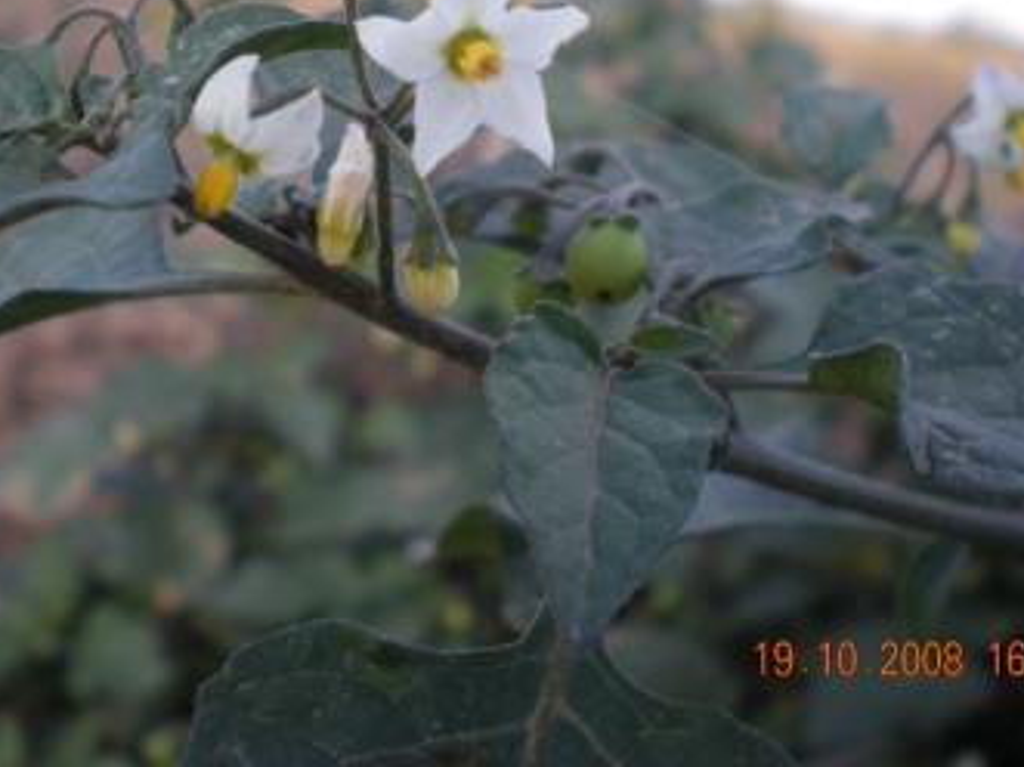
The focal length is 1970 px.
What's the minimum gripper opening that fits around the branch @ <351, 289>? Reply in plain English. The width across the branch @ <351, 289> works out to 0.2 cm.
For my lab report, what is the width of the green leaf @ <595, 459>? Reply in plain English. Side to side, the width of the green leaf @ <595, 459> is about 1.3 cm.
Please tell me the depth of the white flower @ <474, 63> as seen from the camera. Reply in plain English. The camera sees the white flower @ <474, 63> at a depth of 13.0 cm.
